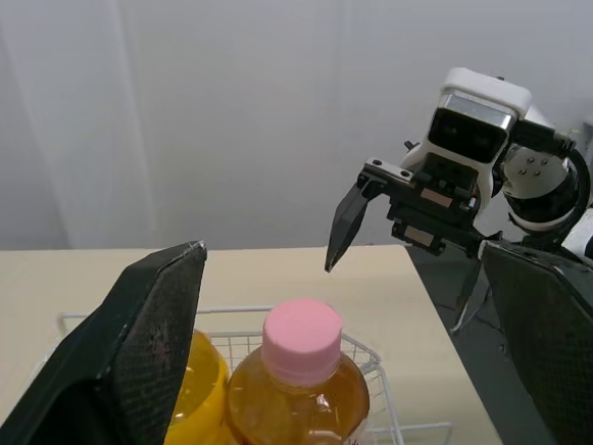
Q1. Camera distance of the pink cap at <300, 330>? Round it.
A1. It's 16 centimetres away.

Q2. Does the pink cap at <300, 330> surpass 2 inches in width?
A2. no

